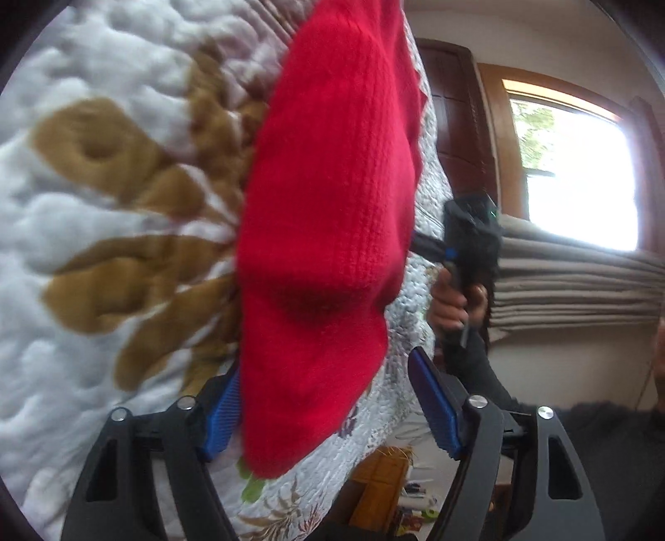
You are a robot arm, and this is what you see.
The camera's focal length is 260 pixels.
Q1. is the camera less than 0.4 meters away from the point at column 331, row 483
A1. yes

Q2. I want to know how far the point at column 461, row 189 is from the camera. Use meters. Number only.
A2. 1.040

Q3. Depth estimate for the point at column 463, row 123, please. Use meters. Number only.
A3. 0.985

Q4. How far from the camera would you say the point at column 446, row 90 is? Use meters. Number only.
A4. 0.972

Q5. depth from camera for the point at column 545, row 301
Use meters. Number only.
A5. 0.906

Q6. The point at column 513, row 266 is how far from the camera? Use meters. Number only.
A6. 0.959

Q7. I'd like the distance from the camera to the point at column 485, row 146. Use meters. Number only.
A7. 0.983

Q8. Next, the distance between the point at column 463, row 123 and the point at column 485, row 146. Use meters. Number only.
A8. 0.161

